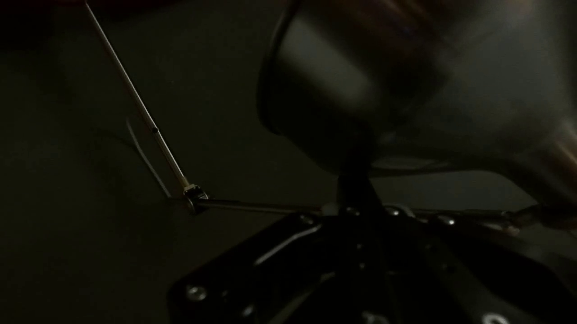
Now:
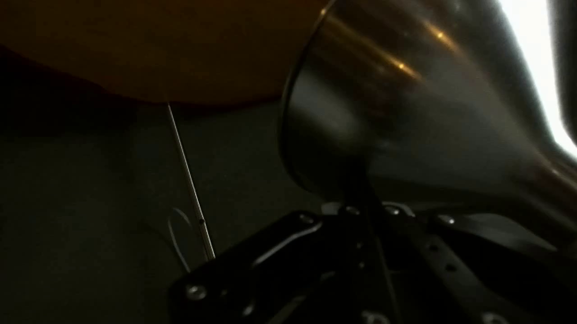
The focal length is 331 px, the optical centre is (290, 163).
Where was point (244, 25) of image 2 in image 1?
out of view
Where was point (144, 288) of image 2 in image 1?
[113, 204]
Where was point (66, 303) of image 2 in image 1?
[35, 229]
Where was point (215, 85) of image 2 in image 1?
out of view
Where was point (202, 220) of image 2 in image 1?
[155, 129]
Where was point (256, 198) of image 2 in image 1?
[212, 102]
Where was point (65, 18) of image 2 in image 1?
out of view
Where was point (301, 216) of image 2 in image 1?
on the gripper
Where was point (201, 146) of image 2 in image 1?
[139, 52]
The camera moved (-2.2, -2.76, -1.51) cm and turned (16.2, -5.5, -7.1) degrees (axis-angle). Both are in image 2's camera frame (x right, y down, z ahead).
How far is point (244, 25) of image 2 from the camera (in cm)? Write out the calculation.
Match in image 1: out of view, so can't triangulate
Depth by eye ≈ 71.3 cm
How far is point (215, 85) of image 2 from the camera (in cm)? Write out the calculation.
Match in image 1: out of view, so can't triangulate
Depth by eye ≈ 83.0 cm
